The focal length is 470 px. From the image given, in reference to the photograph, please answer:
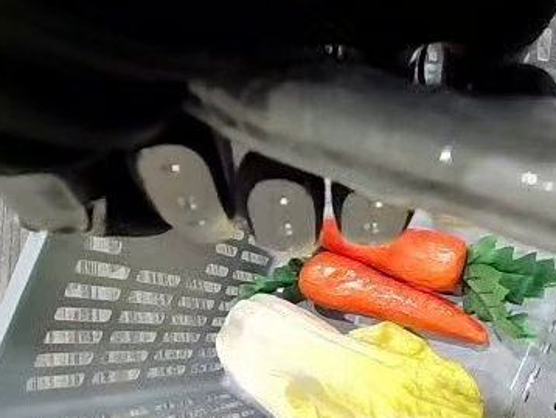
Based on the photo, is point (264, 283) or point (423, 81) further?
point (264, 283)

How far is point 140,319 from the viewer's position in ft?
0.984

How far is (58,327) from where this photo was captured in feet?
0.860

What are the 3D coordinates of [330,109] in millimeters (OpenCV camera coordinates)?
(7, -13, 62)

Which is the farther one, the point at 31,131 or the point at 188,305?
the point at 188,305

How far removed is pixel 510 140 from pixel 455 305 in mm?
301

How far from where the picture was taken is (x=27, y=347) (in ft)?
0.821

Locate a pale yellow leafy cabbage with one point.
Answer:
(351,398)

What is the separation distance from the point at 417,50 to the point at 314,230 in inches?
1.61

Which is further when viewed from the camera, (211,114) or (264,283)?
(264,283)

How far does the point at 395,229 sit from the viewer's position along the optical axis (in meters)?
0.091

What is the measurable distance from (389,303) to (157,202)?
0.917 ft

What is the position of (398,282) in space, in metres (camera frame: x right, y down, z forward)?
(0.091, 0.055, 0.347)

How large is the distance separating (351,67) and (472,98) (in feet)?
0.052

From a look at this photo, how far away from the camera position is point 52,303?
0.840 feet

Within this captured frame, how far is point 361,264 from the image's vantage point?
35.8 centimetres

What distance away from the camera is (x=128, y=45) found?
0.058 meters

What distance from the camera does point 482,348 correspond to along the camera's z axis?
30.0 cm
